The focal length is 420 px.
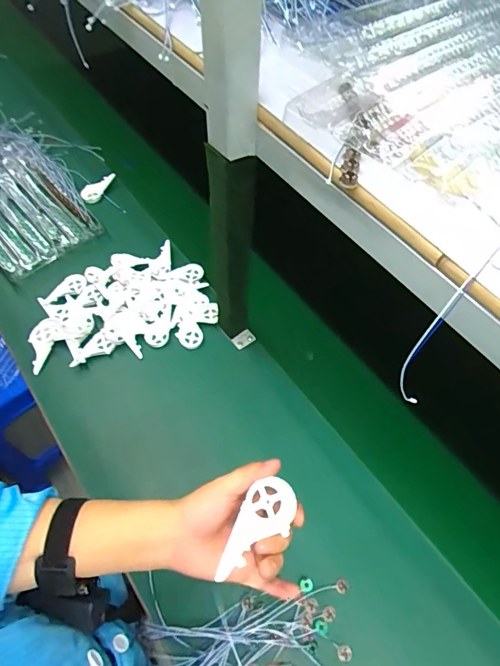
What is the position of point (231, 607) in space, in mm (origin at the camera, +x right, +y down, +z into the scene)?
(-26, 382, 587)

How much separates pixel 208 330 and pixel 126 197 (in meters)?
0.41

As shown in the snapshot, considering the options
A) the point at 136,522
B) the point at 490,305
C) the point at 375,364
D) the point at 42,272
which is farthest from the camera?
the point at 375,364

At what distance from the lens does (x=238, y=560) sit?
1.159ft

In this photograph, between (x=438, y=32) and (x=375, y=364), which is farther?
(x=375, y=364)

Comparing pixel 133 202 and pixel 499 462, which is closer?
pixel 499 462

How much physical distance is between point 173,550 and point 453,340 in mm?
635

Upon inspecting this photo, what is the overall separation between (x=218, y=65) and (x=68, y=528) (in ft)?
1.52

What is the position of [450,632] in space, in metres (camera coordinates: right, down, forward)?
(0.276, 0.413, 0.580)

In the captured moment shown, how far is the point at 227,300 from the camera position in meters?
0.76

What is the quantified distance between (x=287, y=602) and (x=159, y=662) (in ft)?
0.60

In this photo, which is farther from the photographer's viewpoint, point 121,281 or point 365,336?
point 365,336

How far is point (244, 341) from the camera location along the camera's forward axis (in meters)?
0.81

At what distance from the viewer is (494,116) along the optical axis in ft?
1.23

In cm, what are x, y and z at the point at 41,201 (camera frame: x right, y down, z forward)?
(-46.2, -29.1, 92.7)

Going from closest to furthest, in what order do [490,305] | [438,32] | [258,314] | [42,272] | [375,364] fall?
[490,305] < [438,32] < [258,314] < [42,272] < [375,364]

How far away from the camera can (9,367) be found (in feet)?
3.41

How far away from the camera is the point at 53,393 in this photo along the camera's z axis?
2.428 feet

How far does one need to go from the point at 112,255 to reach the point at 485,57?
0.69 meters

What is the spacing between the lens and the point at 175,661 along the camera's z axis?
558 millimetres

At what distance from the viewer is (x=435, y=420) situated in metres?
0.86

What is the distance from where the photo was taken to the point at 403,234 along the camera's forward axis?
1.177 feet

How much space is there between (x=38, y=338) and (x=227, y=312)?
1.129 ft
